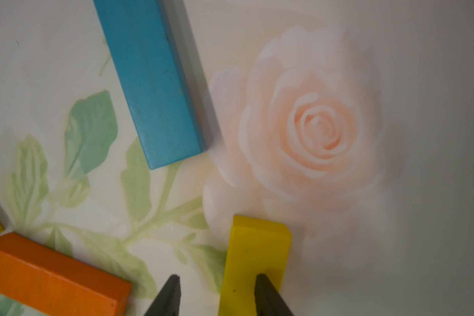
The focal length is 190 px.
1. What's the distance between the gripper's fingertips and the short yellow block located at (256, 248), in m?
Approx. 0.023 m.
